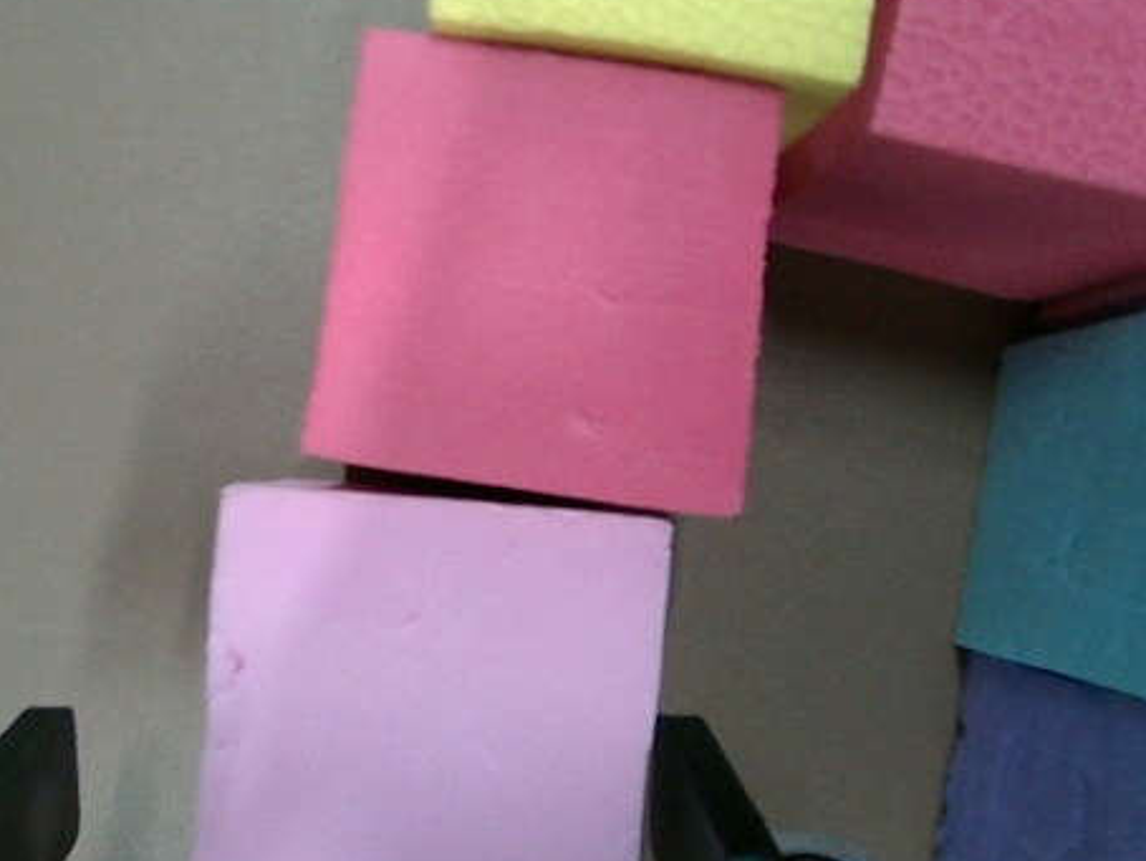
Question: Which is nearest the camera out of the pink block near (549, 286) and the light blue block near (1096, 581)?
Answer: The pink block

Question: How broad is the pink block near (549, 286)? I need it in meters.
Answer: Roughly 0.057 meters

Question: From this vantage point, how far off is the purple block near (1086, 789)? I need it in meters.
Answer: Roughly 0.146 meters

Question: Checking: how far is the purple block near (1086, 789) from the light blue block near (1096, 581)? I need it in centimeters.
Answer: Roughly 3.1 centimeters

